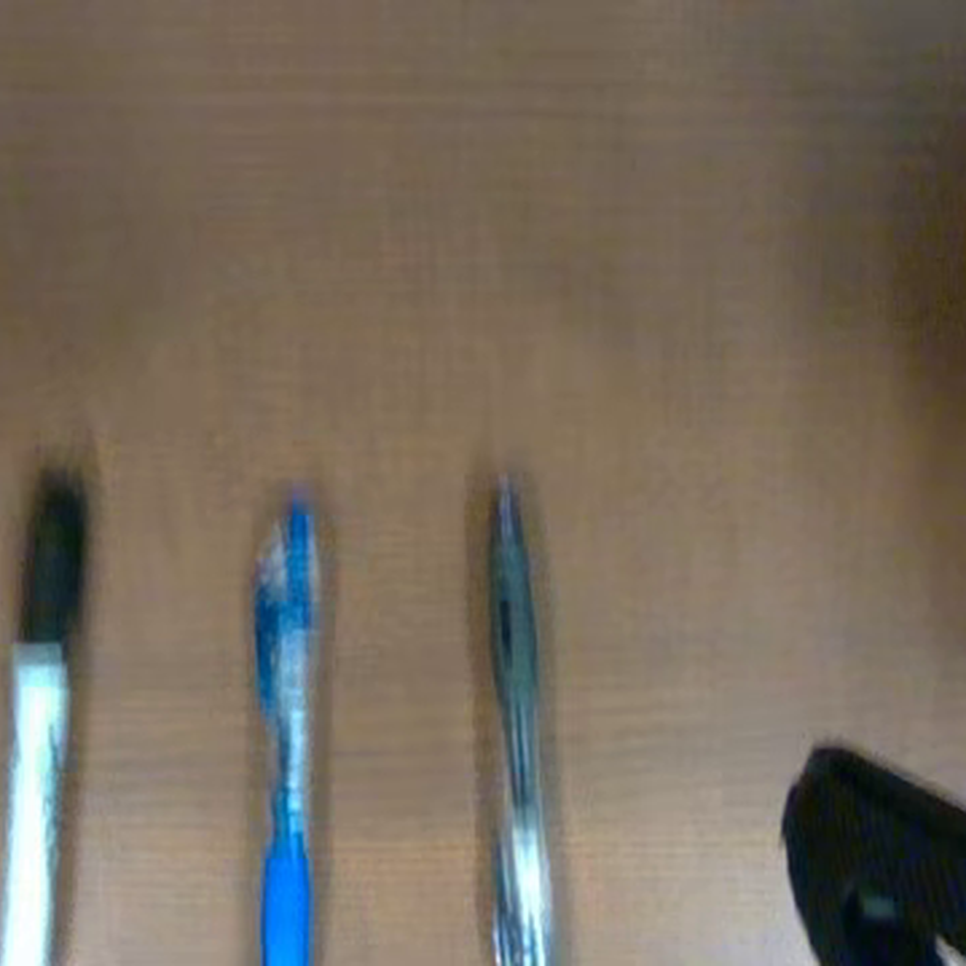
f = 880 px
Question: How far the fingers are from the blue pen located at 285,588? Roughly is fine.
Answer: around 0.13 m

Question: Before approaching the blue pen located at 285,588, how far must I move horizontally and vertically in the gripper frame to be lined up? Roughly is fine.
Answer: left: 0.02 m, down: 0.05 m

